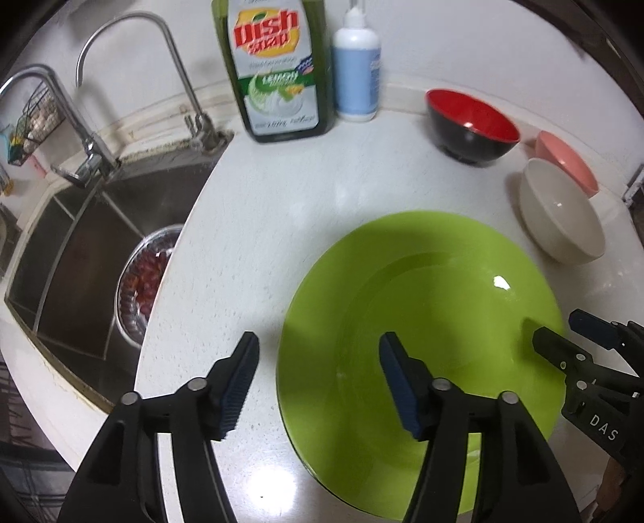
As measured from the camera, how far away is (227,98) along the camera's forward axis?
0.29 meters

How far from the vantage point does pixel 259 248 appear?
0.19 meters

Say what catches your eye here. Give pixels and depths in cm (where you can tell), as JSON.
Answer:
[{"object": "steel sink", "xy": [81, 250]}, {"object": "green dish soap bottle", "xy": [278, 68], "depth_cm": 16.9}, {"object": "white-blue bottle", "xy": [356, 72], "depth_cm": 20.1}, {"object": "large lime-green plate", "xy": [423, 297], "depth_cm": 15.6}]

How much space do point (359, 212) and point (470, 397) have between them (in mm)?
164

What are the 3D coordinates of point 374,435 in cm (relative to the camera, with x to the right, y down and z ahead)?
(3.2, 9.2, 11.6)

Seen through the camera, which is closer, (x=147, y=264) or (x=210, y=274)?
(x=210, y=274)

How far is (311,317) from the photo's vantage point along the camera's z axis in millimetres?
140

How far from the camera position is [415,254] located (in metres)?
0.16

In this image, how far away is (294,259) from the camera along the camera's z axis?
18.5 cm

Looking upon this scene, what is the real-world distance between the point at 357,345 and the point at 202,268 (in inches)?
5.33

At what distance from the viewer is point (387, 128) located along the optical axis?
25.9 cm

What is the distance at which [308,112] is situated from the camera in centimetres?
22.0

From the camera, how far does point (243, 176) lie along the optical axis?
0.23 metres

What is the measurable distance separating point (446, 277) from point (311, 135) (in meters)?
0.21

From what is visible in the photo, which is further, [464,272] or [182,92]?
[182,92]

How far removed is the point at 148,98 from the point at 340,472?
54.3 centimetres

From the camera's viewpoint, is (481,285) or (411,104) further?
(411,104)

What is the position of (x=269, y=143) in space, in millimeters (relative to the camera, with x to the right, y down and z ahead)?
(-58, -152, 256)
